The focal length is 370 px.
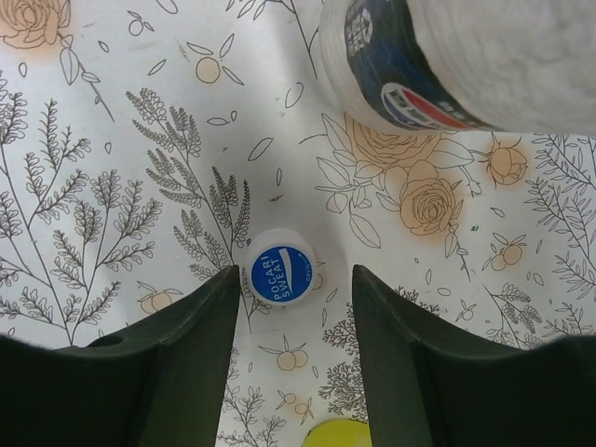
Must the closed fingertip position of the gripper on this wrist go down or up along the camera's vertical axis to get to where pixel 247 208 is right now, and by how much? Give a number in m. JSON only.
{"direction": "up", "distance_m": 0.027}

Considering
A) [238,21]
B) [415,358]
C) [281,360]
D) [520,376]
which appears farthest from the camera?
[281,360]

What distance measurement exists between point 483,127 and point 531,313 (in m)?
0.16

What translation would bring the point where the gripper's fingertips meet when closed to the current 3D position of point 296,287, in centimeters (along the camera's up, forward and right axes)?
(-0.5, 0.2, 0.1)

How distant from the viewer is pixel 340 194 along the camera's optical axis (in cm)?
15.7

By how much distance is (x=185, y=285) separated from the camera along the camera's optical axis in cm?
16.1

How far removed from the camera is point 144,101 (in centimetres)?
13.8

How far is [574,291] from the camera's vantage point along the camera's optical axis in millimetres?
187

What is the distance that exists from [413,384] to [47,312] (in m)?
0.16

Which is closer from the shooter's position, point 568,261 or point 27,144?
point 27,144

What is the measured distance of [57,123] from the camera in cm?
13.6

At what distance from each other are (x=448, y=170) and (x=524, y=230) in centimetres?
5.1

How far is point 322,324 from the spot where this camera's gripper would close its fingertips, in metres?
0.04

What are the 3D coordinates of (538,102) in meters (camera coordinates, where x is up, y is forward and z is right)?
(0.018, 0.053, 0.035)

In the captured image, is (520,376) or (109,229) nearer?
(520,376)

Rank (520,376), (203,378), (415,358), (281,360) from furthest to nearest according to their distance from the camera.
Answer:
(281,360), (203,378), (415,358), (520,376)

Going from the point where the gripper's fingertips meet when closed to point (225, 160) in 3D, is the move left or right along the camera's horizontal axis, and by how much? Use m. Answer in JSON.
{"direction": "left", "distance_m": 0.028}

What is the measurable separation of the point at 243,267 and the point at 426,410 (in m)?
0.11

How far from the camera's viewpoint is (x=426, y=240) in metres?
0.17

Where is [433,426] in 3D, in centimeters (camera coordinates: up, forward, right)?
(-3.5, 6.4, 2.4)

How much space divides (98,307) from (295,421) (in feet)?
0.37

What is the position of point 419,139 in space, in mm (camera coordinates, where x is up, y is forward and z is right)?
(37, 155, 51)

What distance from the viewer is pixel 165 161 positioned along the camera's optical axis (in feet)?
0.47

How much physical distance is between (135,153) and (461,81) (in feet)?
0.40

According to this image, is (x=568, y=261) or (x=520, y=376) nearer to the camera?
(x=520, y=376)

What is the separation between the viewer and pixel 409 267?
6.76 inches

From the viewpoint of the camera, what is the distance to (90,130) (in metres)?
0.14
